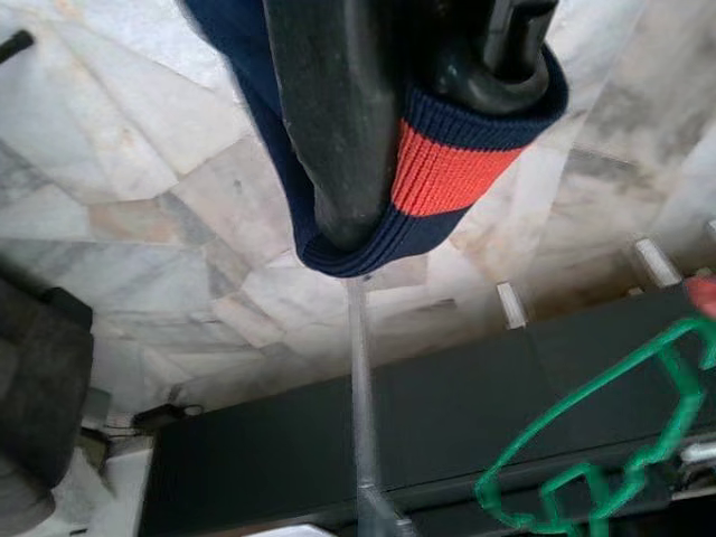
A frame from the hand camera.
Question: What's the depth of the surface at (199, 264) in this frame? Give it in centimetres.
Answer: 110.9 cm

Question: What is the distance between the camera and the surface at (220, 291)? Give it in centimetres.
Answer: 118.7 cm

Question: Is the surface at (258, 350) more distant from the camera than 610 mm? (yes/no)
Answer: Yes

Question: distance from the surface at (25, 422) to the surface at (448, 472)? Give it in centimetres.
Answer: 88.1 cm

